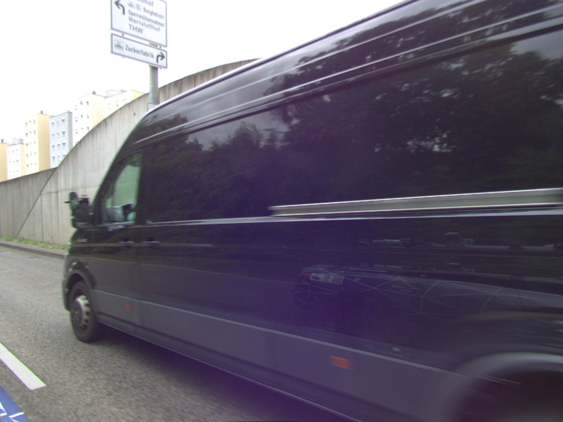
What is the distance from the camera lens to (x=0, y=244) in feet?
55.5

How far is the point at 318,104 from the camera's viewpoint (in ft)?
6.85

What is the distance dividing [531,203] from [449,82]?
620mm

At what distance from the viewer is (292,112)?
2.36 meters

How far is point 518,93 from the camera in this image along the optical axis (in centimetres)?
149

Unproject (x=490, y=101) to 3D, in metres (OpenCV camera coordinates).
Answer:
(0.90, -0.46, 1.55)

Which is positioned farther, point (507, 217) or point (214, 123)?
point (214, 123)

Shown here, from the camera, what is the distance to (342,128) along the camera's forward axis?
1990 mm

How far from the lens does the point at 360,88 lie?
199 centimetres

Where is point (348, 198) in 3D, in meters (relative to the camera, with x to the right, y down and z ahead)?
(0.35, -0.07, 1.88)

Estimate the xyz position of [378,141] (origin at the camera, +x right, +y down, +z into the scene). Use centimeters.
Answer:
(49, -34, 180)

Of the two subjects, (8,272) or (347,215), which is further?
(8,272)

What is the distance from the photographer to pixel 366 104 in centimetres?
191

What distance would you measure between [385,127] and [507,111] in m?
0.51

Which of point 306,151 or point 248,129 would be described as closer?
point 306,151

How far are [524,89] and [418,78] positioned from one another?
0.44 meters

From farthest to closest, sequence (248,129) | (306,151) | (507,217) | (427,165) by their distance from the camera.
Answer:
1. (248,129)
2. (306,151)
3. (427,165)
4. (507,217)

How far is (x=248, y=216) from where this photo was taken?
2282mm

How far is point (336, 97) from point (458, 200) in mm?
860

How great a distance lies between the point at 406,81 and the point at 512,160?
25.5 inches

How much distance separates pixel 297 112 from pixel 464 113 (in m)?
0.94

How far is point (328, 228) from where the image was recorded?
2006mm

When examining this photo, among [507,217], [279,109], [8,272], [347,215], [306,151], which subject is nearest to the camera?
[507,217]
